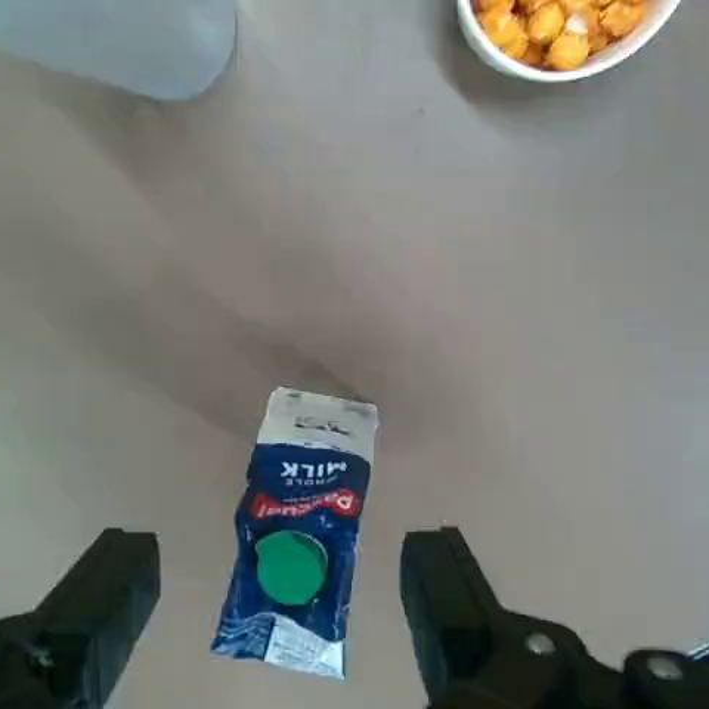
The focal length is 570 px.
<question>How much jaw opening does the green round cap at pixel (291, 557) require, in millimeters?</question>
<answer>32 millimeters</answer>
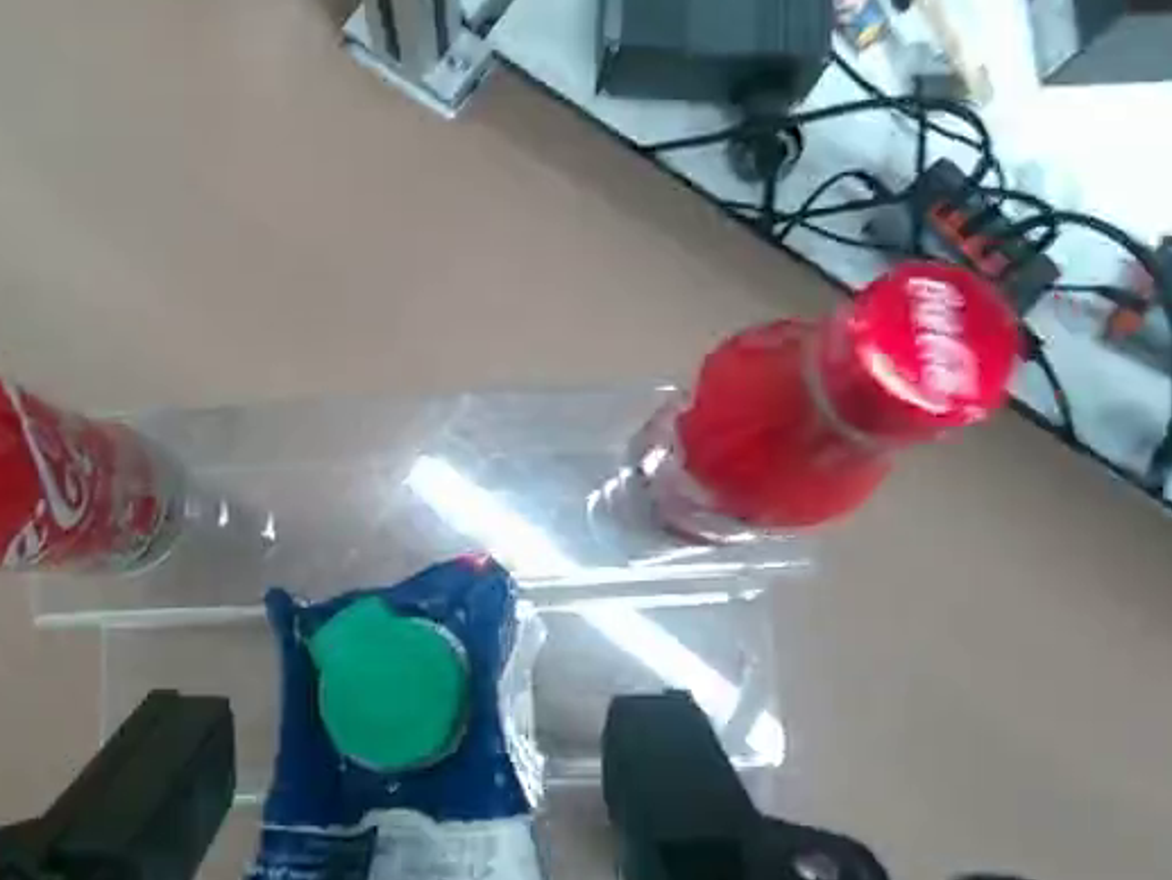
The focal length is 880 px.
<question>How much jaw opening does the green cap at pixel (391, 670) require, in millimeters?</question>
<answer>31 millimeters</answer>
